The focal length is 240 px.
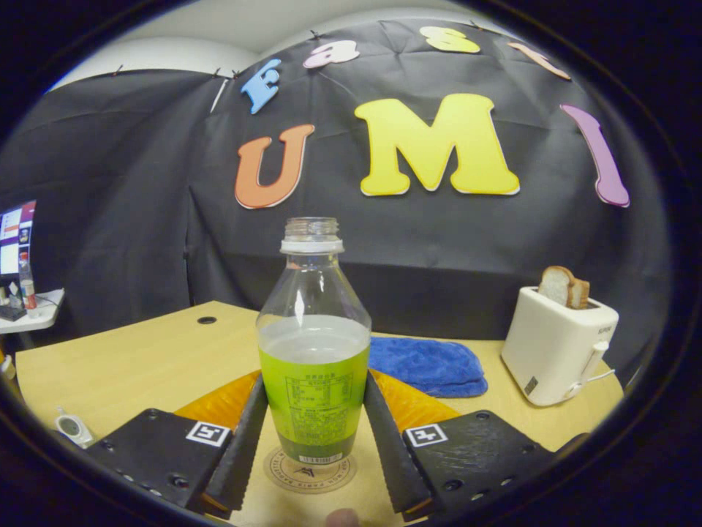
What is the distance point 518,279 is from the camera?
0.384 m

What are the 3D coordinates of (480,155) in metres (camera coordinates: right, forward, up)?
(0.287, 0.401, 0.261)

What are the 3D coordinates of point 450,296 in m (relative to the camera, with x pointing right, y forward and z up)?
(0.209, 0.456, -0.076)

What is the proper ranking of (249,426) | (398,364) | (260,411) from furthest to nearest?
(398,364) → (260,411) → (249,426)

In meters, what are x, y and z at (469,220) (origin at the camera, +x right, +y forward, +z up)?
(0.243, 0.426, 0.098)

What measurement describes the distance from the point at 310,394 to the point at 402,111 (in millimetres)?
664

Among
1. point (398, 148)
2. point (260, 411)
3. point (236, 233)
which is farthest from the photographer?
point (236, 233)

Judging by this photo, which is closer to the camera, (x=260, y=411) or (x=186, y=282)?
(x=260, y=411)

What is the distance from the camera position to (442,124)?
1.426 feet

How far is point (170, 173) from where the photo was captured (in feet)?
2.606

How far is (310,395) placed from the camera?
0.296 feet

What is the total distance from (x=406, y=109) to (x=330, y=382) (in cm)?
66.0

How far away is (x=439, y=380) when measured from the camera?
0.308 metres

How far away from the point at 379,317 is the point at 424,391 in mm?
253

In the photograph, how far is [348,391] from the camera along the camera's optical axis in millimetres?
98

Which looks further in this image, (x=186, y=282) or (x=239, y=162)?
(x=186, y=282)

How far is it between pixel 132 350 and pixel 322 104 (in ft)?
3.128

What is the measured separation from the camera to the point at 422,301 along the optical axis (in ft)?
1.587

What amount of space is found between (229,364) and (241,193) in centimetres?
63.7

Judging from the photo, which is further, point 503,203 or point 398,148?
point 398,148

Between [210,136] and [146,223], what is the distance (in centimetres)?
59.7

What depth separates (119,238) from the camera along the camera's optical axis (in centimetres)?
61.2

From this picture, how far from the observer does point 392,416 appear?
0.077m
